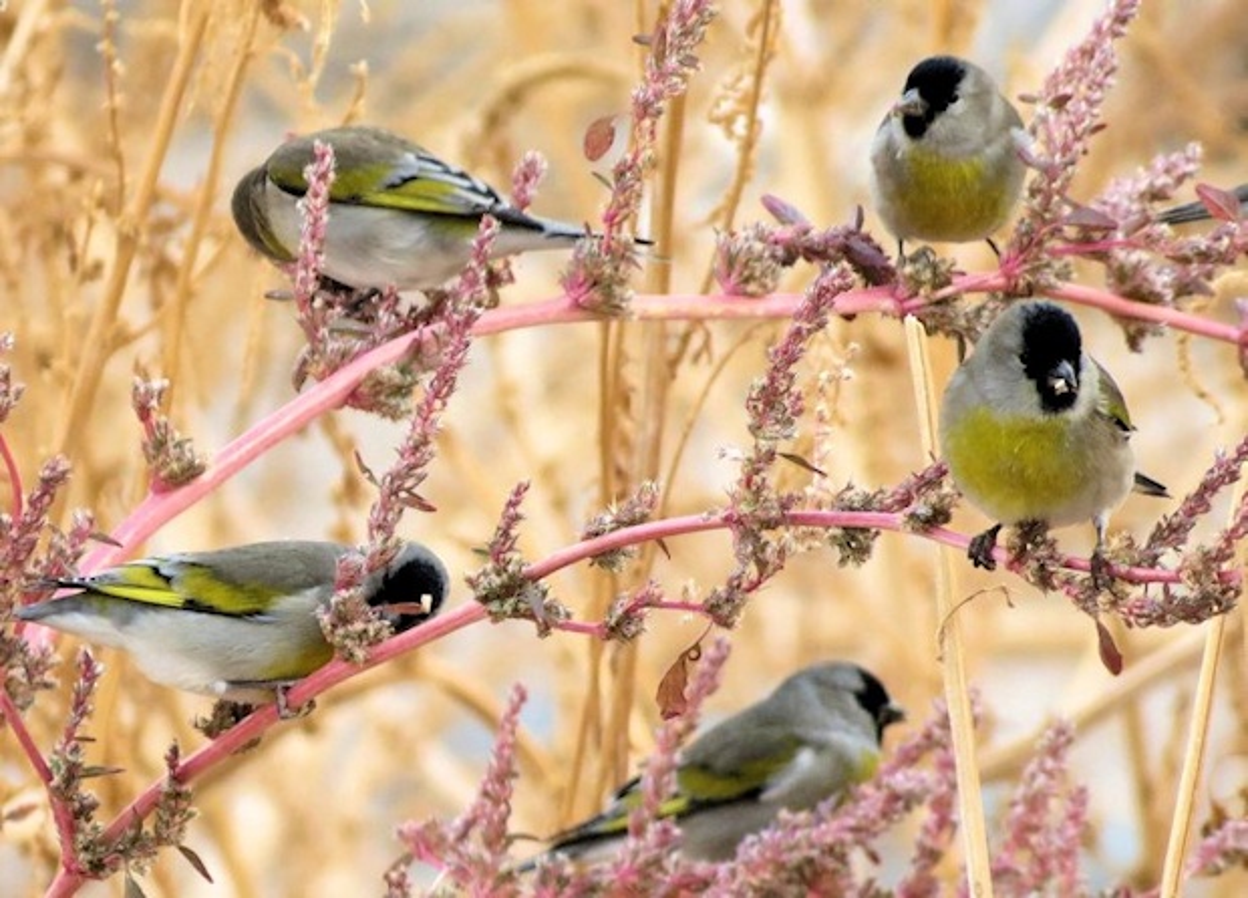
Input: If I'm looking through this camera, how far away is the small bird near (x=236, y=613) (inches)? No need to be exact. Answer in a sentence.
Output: The small bird near (x=236, y=613) sits 30 in from the camera.
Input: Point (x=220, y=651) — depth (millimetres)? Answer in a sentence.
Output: The camera sees point (x=220, y=651) at a depth of 738 mm.
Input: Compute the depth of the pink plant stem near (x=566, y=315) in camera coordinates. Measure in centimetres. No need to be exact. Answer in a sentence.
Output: The z-distance from the camera to the pink plant stem near (x=566, y=315) is 68 cm.
